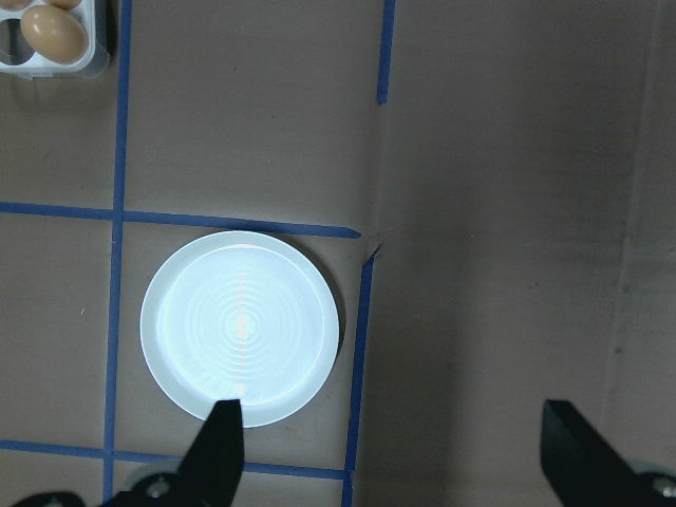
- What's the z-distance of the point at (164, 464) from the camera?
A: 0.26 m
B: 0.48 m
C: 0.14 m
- B
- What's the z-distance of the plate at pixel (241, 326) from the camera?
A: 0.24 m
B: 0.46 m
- B
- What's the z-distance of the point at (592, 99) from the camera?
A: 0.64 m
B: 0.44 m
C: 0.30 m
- B
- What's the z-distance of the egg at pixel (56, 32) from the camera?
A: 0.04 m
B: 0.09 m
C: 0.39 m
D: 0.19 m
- C
